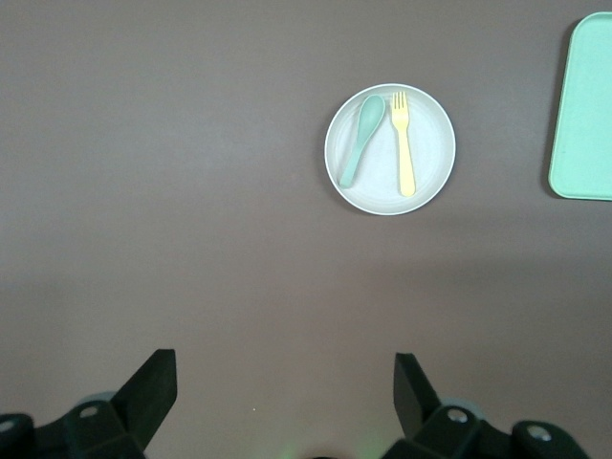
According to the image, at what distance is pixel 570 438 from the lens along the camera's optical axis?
0.10 metres

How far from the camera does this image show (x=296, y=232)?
0.62m

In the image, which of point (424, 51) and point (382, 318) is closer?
point (424, 51)

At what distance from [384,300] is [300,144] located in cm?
29.6

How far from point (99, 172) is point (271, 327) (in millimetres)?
400

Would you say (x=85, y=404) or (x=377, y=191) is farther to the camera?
(x=377, y=191)

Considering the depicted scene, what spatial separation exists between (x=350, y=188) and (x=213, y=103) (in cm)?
26.2

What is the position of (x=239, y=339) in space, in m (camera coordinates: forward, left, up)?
(0.661, 0.124, -0.190)

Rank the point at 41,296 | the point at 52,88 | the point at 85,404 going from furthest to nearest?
the point at 41,296
the point at 52,88
the point at 85,404

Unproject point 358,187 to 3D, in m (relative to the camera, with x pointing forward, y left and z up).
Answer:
(0.600, -0.079, 0.074)

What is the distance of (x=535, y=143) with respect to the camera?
1.879 ft

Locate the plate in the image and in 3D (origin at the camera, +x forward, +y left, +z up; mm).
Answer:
(425, 114), at (577, -181, 186)

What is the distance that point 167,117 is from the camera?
2.003 feet

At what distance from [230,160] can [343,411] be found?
1.594 ft

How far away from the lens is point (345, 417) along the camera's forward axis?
0.67m

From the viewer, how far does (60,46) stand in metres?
0.61

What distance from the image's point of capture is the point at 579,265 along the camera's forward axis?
595mm

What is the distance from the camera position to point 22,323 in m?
0.69

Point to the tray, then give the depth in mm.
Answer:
(583,114), 558 mm
